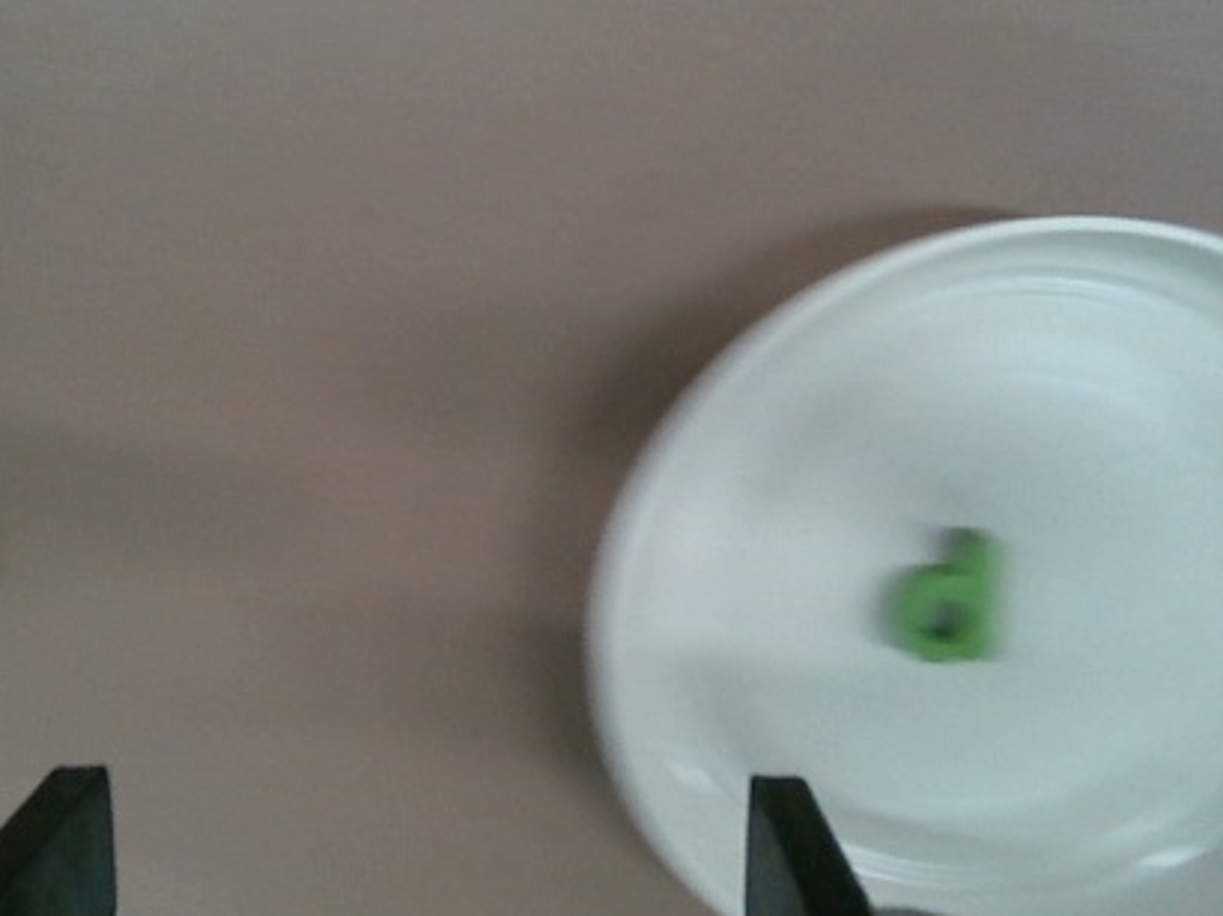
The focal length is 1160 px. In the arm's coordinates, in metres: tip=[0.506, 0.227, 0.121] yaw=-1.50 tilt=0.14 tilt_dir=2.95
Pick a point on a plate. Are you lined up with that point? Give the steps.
Plate: at (1200, 463)
Going straight down, the gripper lands at: (483, 501)
Offset right in the picture ≈ 0.171 m
Offset up in the picture ≈ 0.011 m
Picture right, in the arm's axes = (cos(yaw), sin(yaw)) = (cos(-1.50), sin(-1.50)) = (0.071, -0.997)
Picture up, in the arm's axes = (-sin(yaw), cos(yaw)) = (0.997, 0.071)
Move = offset right × picture right + offset up × picture up = 0.171 × (0.071, -0.997) + 0.011 × (0.997, 0.071) = (0.023, -0.170) m
Target = tip + move = (0.506, 0.227) + (0.023, -0.170) = (0.529, 0.057) m
Distance to move = √(0.023² + (-0.170)²) = 0.172 m
Lined up (within 0.02 m)? 0.172 ≥ 0.02, so no
